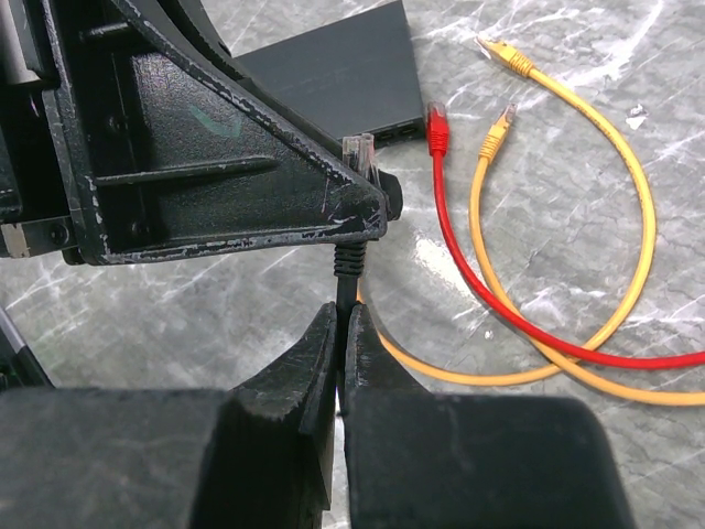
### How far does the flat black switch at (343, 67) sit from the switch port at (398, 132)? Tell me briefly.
Around 6.4 cm.

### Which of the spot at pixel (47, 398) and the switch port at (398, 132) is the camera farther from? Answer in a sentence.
The switch port at (398, 132) is the farther one.

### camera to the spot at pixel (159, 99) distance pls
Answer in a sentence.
I'd say 12.3 cm.

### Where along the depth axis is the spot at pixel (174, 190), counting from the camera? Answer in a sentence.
Its depth is about 12.9 cm.

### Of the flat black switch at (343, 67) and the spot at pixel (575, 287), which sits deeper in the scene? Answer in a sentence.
The flat black switch at (343, 67) lies farther out.

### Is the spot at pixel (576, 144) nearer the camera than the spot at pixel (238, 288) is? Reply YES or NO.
YES

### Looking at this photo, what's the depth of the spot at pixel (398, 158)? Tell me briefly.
30.7 cm or so.

